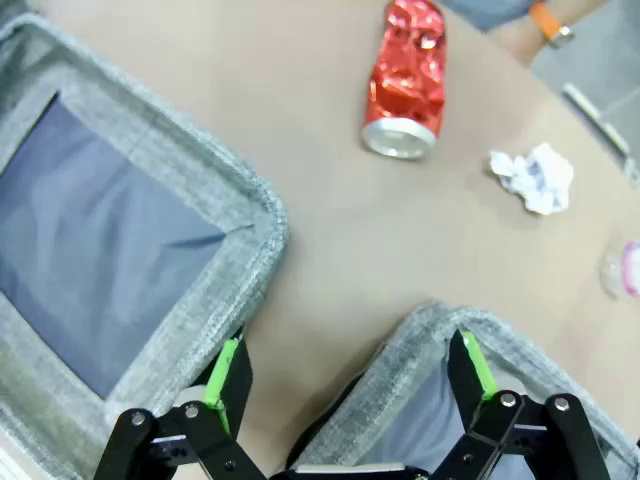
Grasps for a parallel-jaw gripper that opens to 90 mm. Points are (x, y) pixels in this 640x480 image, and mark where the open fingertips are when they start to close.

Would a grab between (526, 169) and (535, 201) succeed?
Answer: No

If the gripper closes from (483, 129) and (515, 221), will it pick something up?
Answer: Yes

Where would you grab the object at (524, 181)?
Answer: [[518, 148], [542, 223]]

